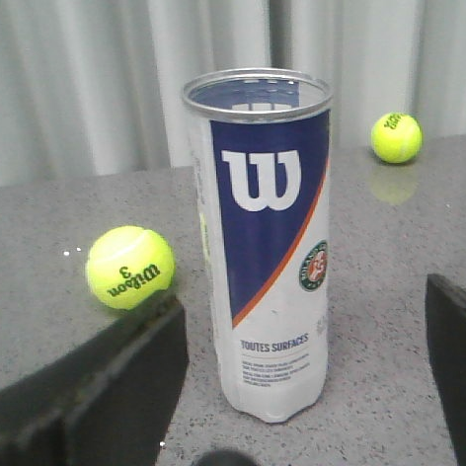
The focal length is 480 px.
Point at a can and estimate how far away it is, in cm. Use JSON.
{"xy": [259, 124], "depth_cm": 21.0}
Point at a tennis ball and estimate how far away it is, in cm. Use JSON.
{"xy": [129, 266], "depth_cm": 37.6}
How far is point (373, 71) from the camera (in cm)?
69.8
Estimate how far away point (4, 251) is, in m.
0.486
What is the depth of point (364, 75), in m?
0.702
